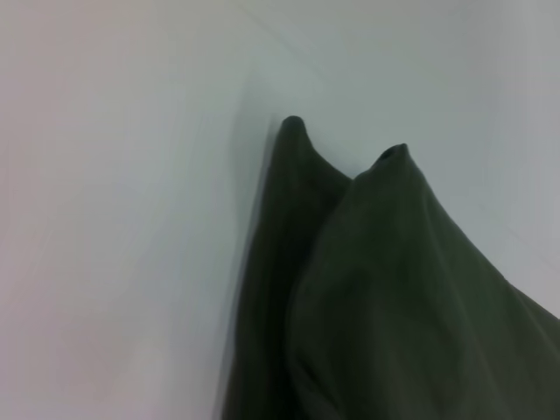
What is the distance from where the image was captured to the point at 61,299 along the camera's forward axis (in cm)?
17.3

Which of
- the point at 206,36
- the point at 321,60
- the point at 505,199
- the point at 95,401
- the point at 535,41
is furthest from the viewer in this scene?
the point at 535,41

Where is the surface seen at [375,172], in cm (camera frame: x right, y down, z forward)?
(4.3, -1.7, 22.6)

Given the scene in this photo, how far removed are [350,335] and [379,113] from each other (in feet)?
0.63

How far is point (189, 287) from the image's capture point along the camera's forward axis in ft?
0.68

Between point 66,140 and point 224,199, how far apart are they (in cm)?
7.0

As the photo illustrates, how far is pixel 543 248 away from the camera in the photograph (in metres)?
0.46

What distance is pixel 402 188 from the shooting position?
22.4 cm

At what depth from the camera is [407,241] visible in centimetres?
22.6

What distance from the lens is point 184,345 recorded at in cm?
19.7

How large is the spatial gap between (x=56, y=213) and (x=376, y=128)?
8.65 inches

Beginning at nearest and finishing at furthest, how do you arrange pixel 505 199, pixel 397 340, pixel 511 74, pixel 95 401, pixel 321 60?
pixel 95 401 → pixel 397 340 → pixel 321 60 → pixel 505 199 → pixel 511 74

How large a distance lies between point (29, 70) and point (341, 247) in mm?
134

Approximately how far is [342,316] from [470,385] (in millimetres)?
84

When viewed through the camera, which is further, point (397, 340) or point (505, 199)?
point (505, 199)

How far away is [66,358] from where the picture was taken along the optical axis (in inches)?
6.62

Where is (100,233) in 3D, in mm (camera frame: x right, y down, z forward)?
(-62, 7, 191)

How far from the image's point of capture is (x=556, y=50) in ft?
2.40

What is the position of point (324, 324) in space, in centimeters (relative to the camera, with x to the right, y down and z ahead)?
(1.9, 4.3, 20.5)

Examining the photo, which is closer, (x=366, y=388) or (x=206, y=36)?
(x=366, y=388)

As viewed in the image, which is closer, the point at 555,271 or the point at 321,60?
the point at 321,60

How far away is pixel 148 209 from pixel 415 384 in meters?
0.13

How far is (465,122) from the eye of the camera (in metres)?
0.44
